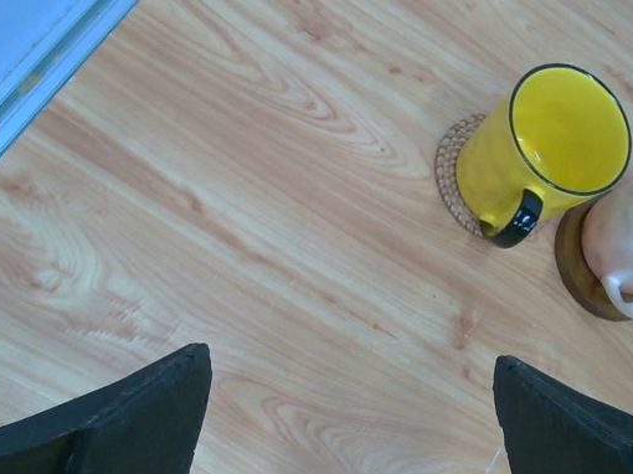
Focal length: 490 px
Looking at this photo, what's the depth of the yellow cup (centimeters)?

The photo places the yellow cup at a depth of 36.6 cm.

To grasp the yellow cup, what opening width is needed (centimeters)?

From the image, the width of the yellow cup is estimated at 7.8 cm.

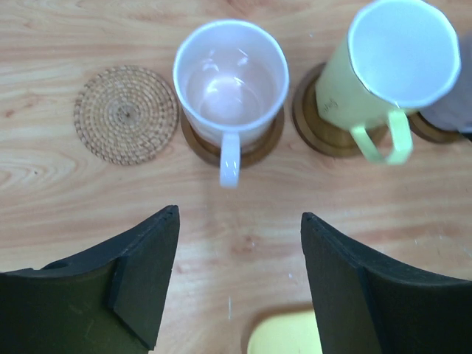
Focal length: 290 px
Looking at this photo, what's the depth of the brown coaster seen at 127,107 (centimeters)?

The photo places the brown coaster seen at 127,107 at a depth of 30.4 cm.

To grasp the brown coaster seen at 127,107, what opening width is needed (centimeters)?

From the image, the width of the brown coaster seen at 127,107 is estimated at 10.7 cm.

